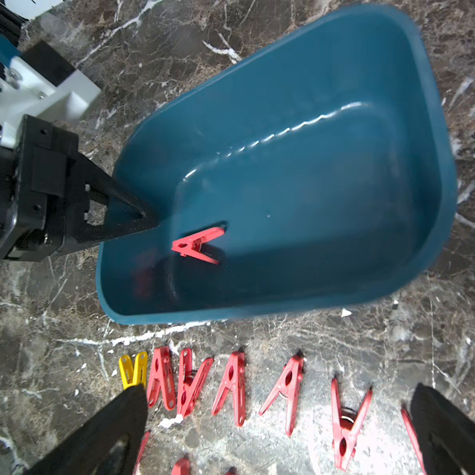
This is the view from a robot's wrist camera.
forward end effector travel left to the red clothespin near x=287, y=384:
3.3 in
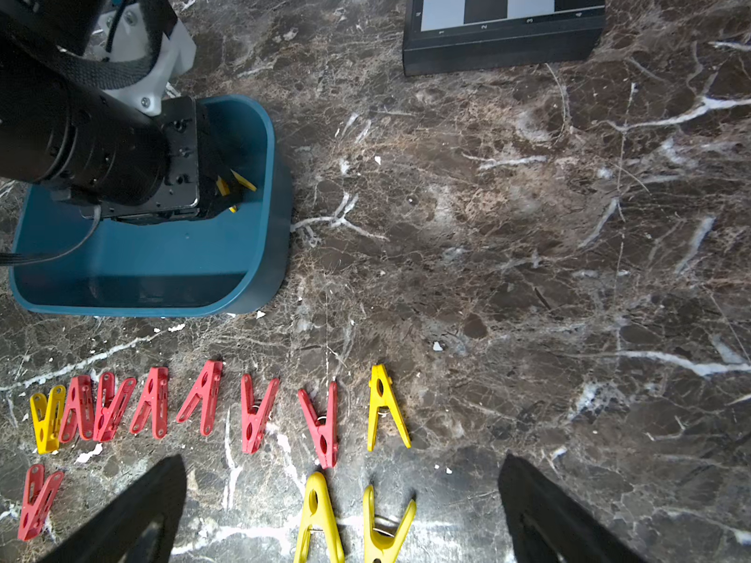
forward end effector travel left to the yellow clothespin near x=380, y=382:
4.7 in
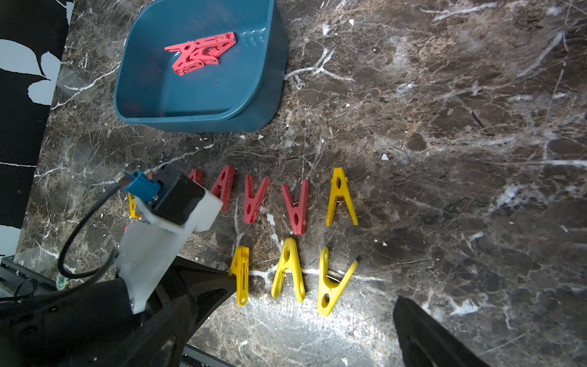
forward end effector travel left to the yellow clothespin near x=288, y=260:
3.9 in
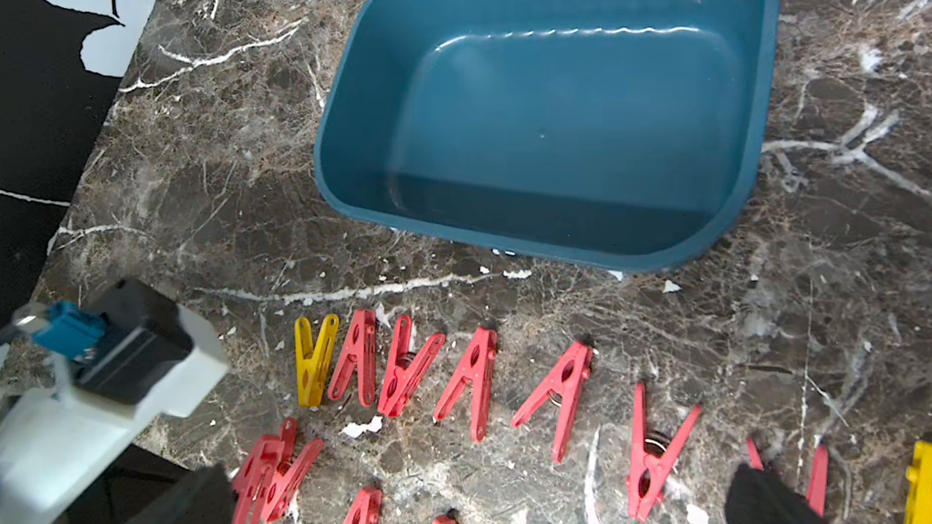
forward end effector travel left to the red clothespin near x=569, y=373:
5.4 in
